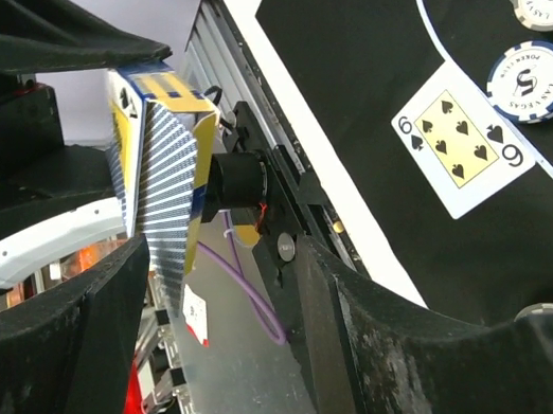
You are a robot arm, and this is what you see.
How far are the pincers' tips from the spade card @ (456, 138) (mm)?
203 millimeters
